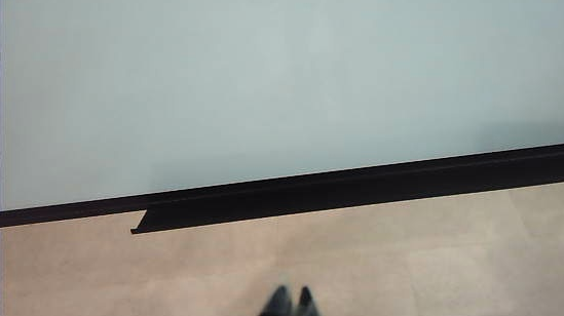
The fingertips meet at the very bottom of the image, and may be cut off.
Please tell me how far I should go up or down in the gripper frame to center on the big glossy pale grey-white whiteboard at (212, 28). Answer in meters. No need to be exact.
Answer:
down by 0.03
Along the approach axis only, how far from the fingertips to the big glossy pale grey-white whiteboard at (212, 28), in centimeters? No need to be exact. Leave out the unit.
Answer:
27
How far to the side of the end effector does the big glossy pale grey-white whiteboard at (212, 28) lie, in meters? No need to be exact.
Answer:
left by 0.09
